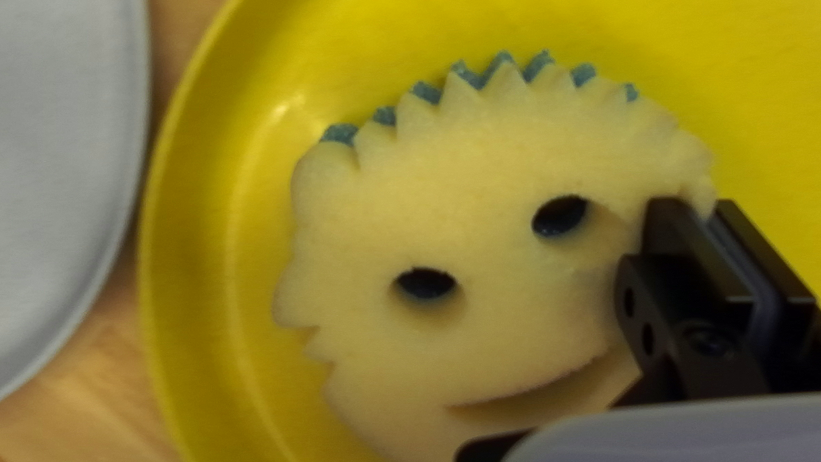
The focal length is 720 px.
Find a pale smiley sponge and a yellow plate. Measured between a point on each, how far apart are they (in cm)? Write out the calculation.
Pale smiley sponge: pixel (481, 175), depth ≈ 14.9 cm
Yellow plate: pixel (225, 284), depth ≈ 20.7 cm
Gap in the image plane ≈ 7.1 cm
Depth gap = 20.7 − 14.9 = 5.8 cm
Distance = √(gap in the image plane² + depth gap²) = √(7.1² + 5.8²) = 9.2 cm
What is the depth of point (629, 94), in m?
0.145
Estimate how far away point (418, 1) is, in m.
0.177
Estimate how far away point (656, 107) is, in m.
0.145
